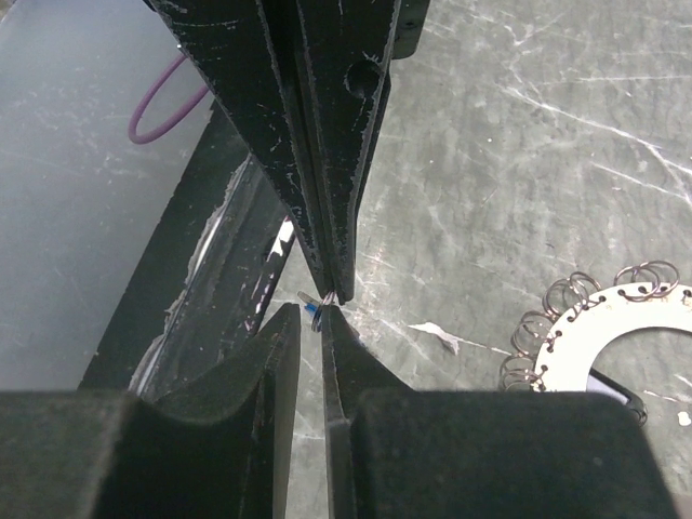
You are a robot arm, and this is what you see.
- deeper of the point at (343, 76) and the point at (292, 178): the point at (292, 178)
- deeper of the point at (493, 221) and the point at (105, 185): the point at (105, 185)
- deeper of the point at (149, 138) and the point at (222, 347): the point at (149, 138)
